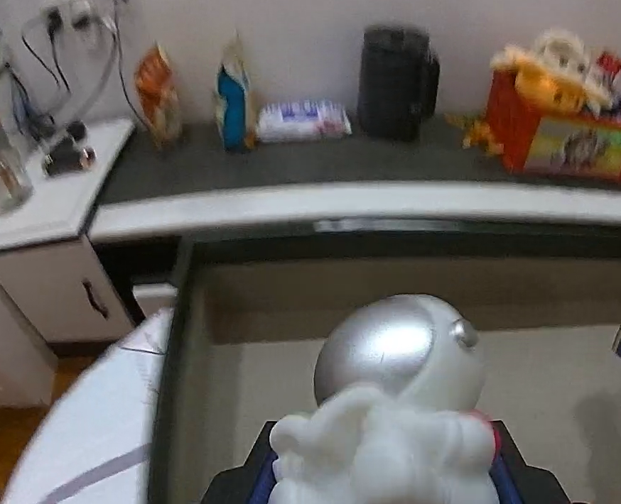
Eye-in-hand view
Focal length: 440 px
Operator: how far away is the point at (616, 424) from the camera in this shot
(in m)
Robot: 0.166 m
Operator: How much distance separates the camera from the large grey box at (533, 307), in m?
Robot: 0.209 m
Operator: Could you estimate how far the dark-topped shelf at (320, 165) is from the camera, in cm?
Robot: 84.3 cm
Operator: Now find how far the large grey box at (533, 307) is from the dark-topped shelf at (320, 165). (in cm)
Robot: 67.1 cm
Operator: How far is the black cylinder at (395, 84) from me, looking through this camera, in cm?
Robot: 79.3 cm
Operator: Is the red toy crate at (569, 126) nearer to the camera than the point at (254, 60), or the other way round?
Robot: The red toy crate at (569, 126)
